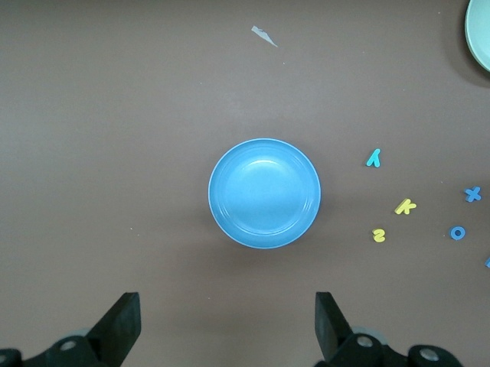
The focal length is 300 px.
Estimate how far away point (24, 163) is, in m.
0.562
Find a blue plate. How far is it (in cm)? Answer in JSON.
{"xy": [264, 194], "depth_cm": 54.2}
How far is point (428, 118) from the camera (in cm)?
51.6
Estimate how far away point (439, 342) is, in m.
0.571
